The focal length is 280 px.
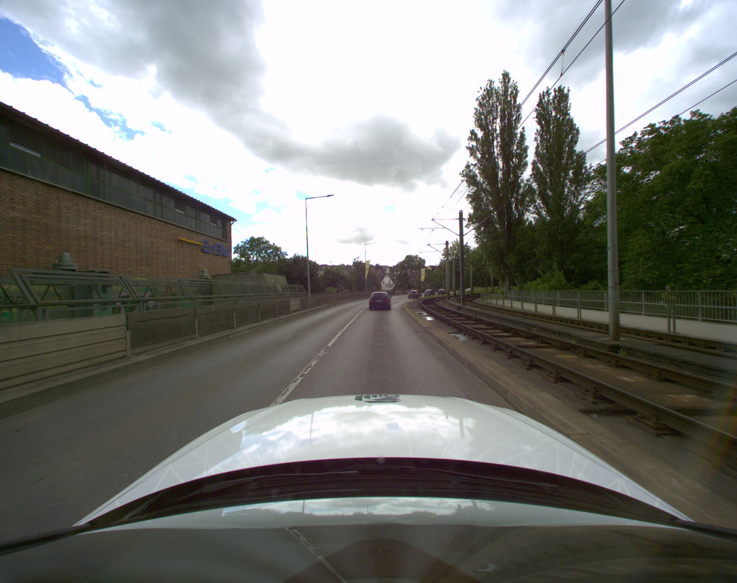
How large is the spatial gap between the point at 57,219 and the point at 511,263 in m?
41.4

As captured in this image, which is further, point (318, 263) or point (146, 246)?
point (318, 263)

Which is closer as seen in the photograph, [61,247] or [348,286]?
[61,247]

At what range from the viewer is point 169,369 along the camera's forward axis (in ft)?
18.1

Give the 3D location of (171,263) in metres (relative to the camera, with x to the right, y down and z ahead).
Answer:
(-14.31, -1.82, 19.46)

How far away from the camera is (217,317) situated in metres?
8.92

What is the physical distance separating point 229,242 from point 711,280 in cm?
4437

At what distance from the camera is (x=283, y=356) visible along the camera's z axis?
6.57 metres

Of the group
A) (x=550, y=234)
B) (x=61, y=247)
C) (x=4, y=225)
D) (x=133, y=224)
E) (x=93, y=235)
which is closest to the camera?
(x=4, y=225)

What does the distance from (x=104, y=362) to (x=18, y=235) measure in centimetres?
1160

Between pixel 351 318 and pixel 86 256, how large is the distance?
44.7 ft

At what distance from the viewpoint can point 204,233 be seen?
23627 mm

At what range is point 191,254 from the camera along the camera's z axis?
21.6 m

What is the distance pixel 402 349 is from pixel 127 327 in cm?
609

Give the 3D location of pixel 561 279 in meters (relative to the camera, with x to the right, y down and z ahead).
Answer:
(17.62, -0.93, 25.84)

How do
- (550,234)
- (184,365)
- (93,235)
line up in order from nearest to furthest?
(184,365)
(93,235)
(550,234)

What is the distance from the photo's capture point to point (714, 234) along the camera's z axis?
79.3 ft

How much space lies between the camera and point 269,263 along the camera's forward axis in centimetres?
4744

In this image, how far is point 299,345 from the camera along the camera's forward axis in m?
8.03

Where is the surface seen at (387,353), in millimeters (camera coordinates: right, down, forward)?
(328, 1541, 6758)

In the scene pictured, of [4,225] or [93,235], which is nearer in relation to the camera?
[4,225]

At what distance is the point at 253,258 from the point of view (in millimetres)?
49621

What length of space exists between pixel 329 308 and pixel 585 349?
2024 cm
